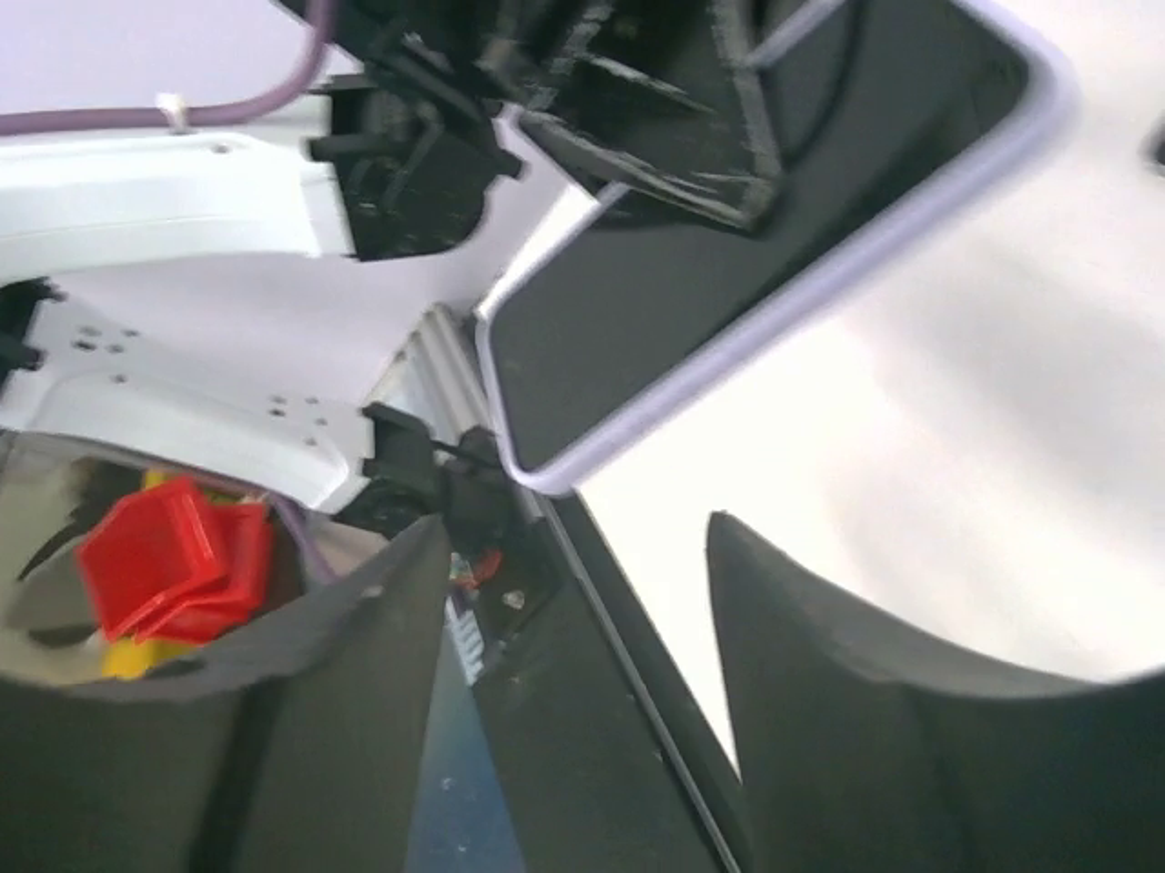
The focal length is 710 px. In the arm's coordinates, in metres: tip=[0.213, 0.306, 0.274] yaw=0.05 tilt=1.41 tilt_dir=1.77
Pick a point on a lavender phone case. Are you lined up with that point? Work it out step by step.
Lavender phone case: at (765, 317)
Spot straight below the gripper: (968, 675)
Gap right in the picture: about 0.042 m (measured in the arm's xy plane; from this camera angle, the point appears left of the landing spot)
Gap up in the picture: about 0.042 m
Picture right, in the arm's axes = (cos(yaw), sin(yaw)) = (cos(0.05), sin(0.05)) = (0.999, 0.050)
Picture up, in the arm's axes = (-sin(yaw), cos(yaw)) = (-0.050, 0.999)
Move = gap right * picture right + gap up * picture up = 0.042 * (0.999, 0.050) + 0.042 * (-0.050, 0.999) = (0.040, 0.044) m
Goal = tip + move = (0.213, 0.306) + (0.040, 0.044) = (0.253, 0.350) m
Distance to move = sqrt(0.040^2 + 0.044^2) = 0.059 m
Lined up (within 0.02 m)? 0.059 >= 0.02, so no
